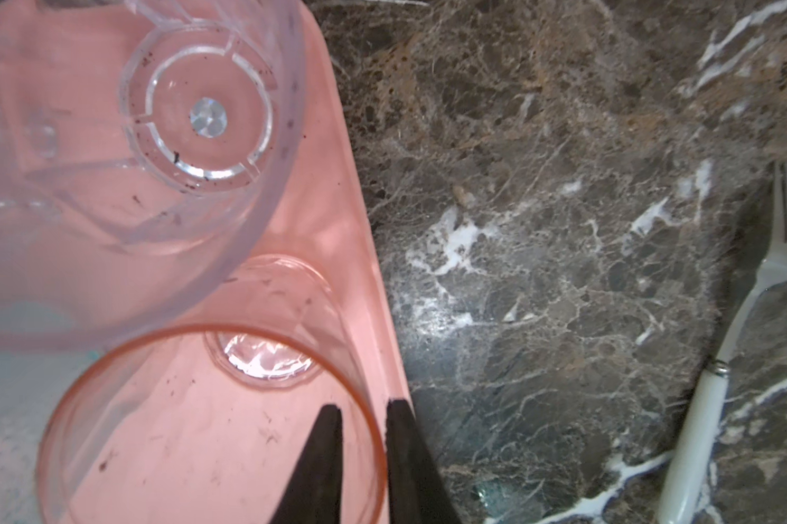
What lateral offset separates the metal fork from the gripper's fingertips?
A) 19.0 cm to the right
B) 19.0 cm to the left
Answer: A
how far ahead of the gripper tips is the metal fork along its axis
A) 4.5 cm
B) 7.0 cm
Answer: B
